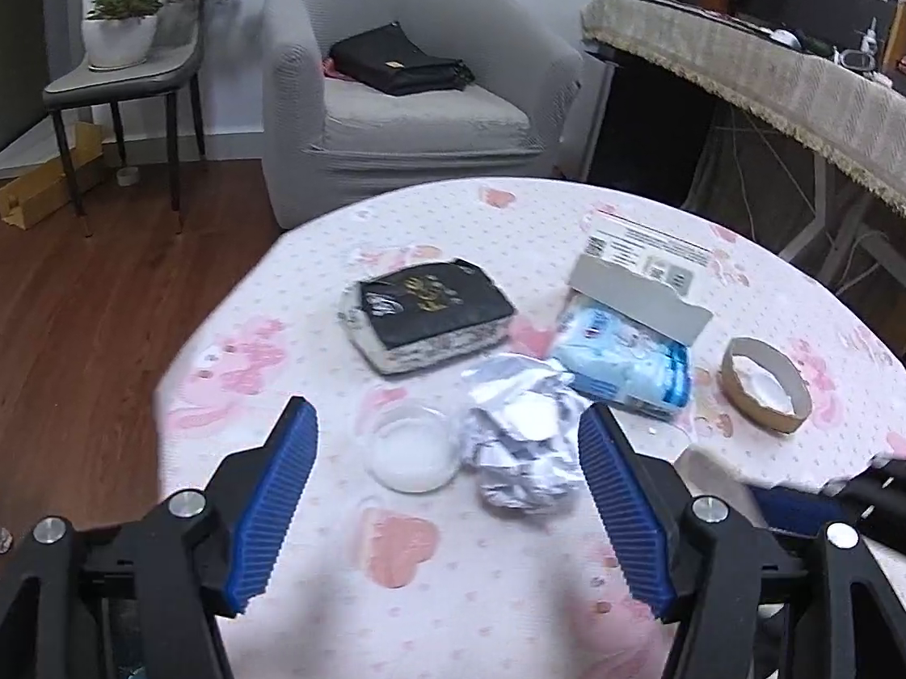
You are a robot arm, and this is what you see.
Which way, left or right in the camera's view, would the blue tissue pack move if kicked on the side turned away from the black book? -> left
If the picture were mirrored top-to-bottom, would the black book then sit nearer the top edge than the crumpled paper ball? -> no
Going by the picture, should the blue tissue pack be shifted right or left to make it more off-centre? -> right
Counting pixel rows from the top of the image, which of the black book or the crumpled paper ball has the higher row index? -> the crumpled paper ball
